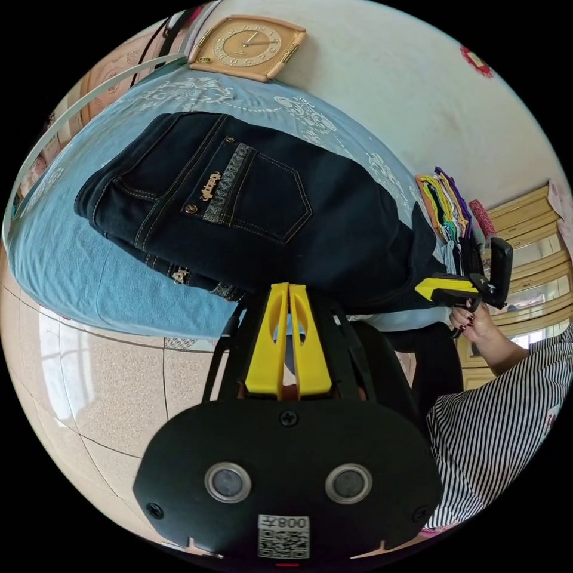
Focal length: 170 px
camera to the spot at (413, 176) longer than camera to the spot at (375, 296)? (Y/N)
Y
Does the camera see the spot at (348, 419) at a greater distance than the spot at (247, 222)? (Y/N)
N
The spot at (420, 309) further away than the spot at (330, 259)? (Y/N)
Y
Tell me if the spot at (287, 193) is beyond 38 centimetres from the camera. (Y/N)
N
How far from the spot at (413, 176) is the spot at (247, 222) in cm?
~180.1 centimetres
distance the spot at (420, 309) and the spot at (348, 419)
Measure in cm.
~64.2 centimetres
